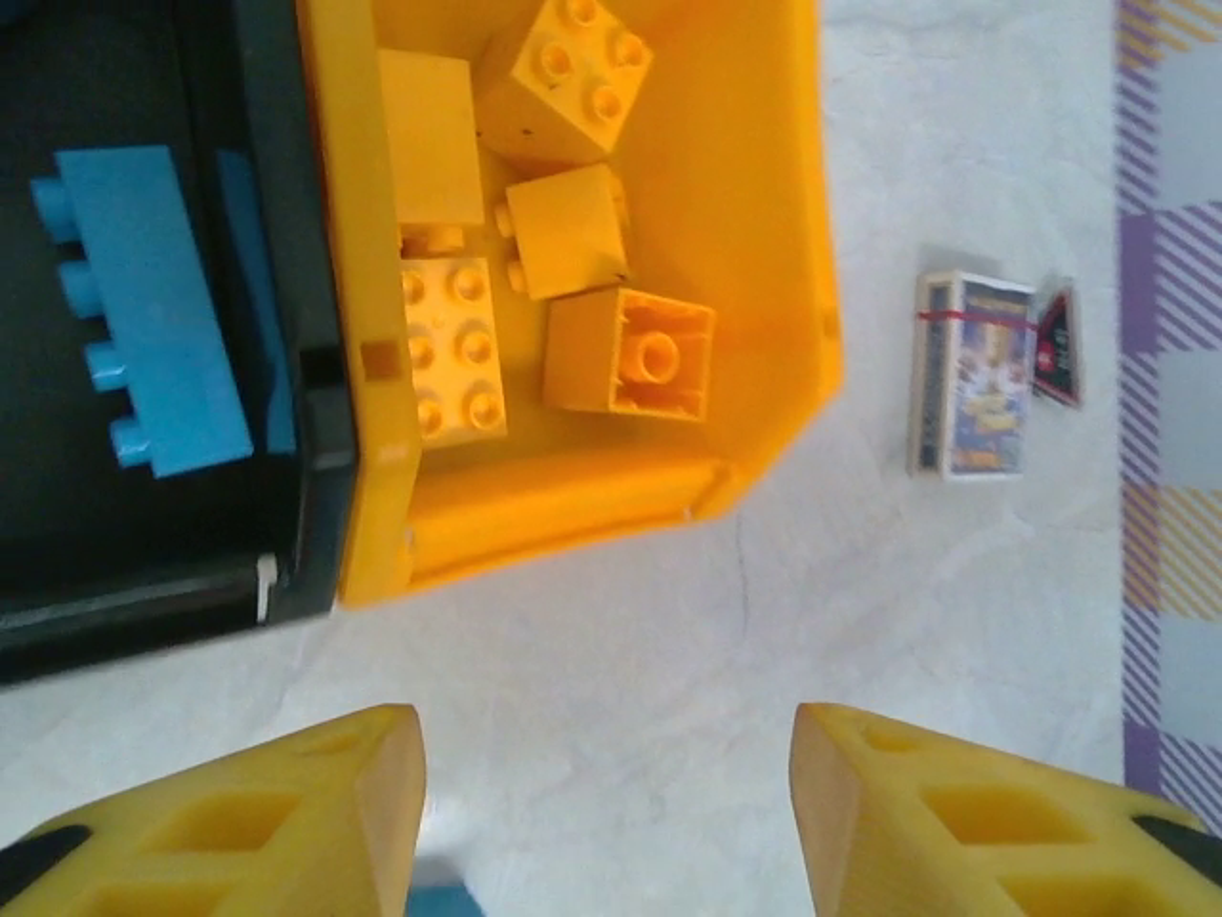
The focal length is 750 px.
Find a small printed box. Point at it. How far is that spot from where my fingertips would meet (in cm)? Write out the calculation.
Where the fingertips would meet: at (606, 744), depth: about 9.3 cm
Small printed box: at (974, 373), depth: about 31.9 cm
Forward = object depth - fingertip depth = 31.9 - 9.3 = 22.6 cm
Right of the fingertips: about 16.0 cm
Down from the fingertips: about -7.3 cm
Total distance = sqrt(forward^2 + right^2 + down^2) = sqrt(22.6^2 + 16.0^2 + (-7.3)^2) = 28.6 cm
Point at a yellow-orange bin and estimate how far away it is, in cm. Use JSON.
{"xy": [774, 230], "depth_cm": 18.9}
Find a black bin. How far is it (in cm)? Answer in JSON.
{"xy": [287, 554], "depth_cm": 14.8}
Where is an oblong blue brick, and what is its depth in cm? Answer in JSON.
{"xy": [144, 316], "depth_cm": 14.7}
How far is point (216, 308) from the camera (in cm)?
15.7
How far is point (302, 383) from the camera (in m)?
0.123
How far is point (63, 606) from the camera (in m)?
0.135
